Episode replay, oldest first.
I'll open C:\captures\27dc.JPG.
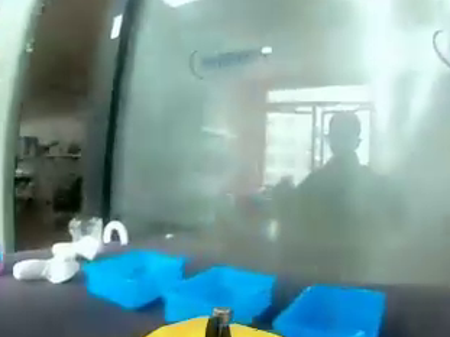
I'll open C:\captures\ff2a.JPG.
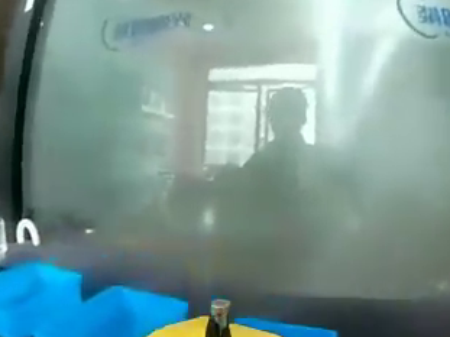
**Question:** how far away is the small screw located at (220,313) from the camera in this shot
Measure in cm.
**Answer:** 11.2 cm

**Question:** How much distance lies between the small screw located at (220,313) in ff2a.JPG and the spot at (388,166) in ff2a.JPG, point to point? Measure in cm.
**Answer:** 45.1 cm

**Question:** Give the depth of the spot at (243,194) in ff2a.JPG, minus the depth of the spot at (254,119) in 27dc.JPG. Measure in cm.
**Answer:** -19.5 cm

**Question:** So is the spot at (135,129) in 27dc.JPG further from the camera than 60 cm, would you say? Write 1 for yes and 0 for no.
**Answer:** 1

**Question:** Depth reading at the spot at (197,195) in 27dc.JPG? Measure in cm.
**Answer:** 81.3 cm

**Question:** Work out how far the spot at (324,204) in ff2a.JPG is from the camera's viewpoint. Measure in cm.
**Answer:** 50.1 cm

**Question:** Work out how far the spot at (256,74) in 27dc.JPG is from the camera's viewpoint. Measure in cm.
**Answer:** 74.1 cm

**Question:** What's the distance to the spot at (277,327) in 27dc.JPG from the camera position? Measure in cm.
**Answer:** 31.2 cm

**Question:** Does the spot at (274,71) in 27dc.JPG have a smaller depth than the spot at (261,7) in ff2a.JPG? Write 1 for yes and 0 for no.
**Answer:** 0

